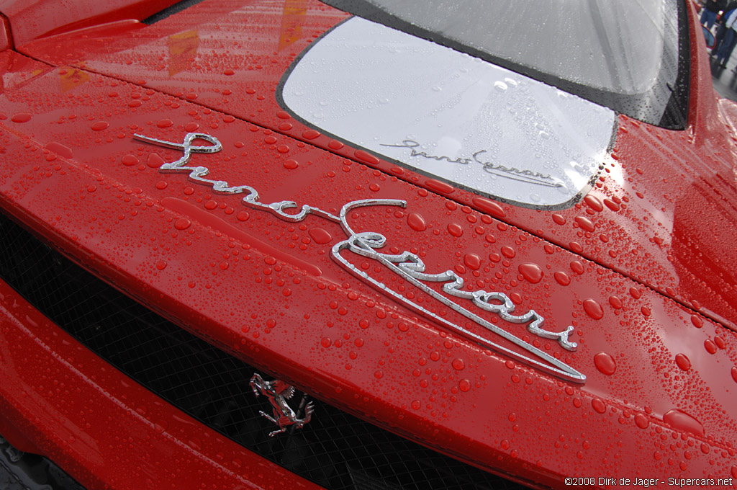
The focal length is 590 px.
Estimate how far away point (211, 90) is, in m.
0.903
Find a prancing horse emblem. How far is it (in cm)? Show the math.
Location: (281, 403)
Endpoints: (252, 375), (303, 425)
Size in pixels = √((303 - 252)² + (425 - 375)²) = 71 px
True size ≈ 8.5 cm
Distance = focal length × true size / size in pixels = 590 × 8.5 / 71 = 70.6 cm
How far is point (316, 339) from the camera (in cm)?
62.9
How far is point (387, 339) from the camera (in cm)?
63.4
